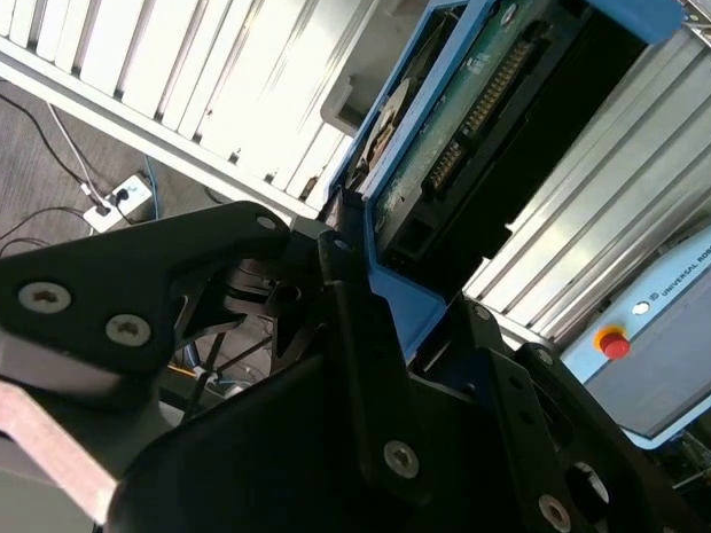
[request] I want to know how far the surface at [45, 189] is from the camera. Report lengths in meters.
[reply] 1.377 m
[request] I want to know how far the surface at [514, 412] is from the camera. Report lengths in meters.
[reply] 0.085 m
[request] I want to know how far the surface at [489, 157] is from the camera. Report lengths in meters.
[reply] 0.110 m
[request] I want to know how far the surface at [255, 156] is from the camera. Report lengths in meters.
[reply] 0.459 m
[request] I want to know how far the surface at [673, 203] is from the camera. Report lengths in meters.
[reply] 0.479 m
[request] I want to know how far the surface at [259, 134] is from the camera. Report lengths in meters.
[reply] 0.449 m
